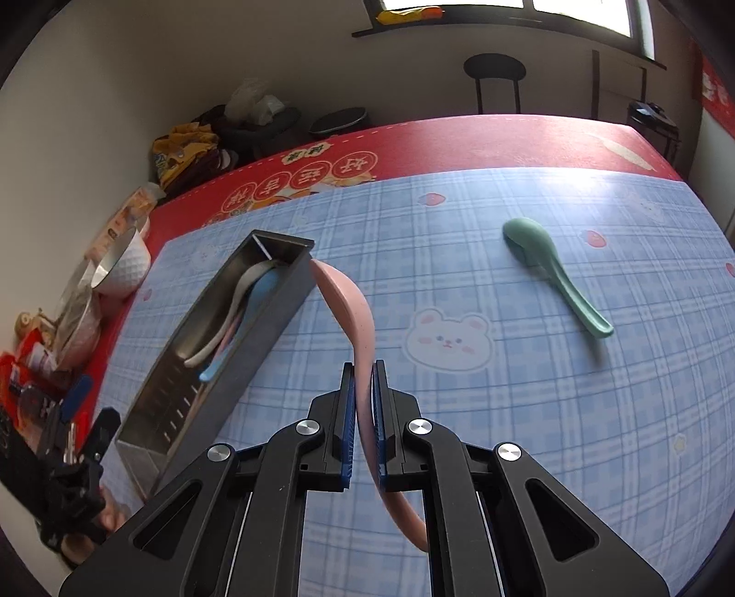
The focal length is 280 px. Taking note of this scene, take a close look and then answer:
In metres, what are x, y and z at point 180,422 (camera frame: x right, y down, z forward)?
(-0.181, 0.117, 0.223)

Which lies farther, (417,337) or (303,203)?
(303,203)

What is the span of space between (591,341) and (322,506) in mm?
226

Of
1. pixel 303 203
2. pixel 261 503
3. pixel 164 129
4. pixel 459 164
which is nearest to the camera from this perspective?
pixel 261 503

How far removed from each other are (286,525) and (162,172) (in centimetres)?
104.2

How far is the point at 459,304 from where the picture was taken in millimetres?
214

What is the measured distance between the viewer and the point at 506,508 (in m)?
0.05

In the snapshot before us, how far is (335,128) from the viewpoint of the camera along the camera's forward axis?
886mm

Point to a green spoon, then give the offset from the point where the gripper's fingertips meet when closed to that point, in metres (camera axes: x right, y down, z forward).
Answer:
(551, 271), offset (0.155, -0.064, 0.067)

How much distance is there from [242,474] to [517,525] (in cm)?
7.1

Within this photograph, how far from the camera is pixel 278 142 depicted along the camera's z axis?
100.6 centimetres

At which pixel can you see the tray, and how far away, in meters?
(261, 348), 0.229 meters

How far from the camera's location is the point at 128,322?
1.163ft

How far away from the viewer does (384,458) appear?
0.07 meters

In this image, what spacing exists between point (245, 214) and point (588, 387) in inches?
18.28

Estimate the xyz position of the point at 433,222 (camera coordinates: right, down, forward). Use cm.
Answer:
(7.1, -8.3, 27.1)

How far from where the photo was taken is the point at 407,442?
2.95 inches

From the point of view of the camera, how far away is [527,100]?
818 mm

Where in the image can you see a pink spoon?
[348, 312]

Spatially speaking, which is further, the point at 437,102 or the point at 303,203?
the point at 437,102
